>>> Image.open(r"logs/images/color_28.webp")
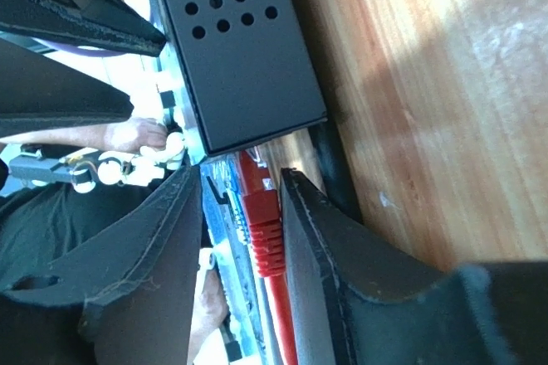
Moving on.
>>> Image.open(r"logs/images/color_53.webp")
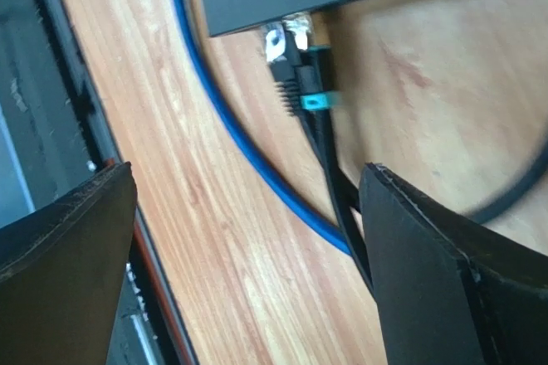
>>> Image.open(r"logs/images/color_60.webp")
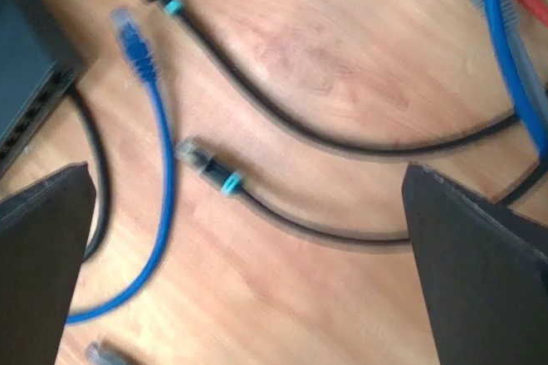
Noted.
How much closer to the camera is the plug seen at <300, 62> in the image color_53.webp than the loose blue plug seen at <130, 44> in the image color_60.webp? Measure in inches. 4.3 in.
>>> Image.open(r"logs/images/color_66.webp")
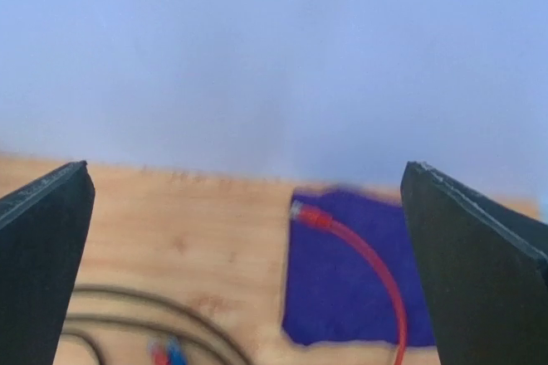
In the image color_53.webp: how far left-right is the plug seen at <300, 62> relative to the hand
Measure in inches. Right: 0.8 in.
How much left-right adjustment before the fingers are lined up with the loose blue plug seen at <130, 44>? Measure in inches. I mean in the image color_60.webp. Left: 2.6 in.
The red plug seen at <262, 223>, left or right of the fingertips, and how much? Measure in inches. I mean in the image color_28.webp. Right: 0.2 in.
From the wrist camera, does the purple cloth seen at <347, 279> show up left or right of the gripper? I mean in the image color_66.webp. Right.
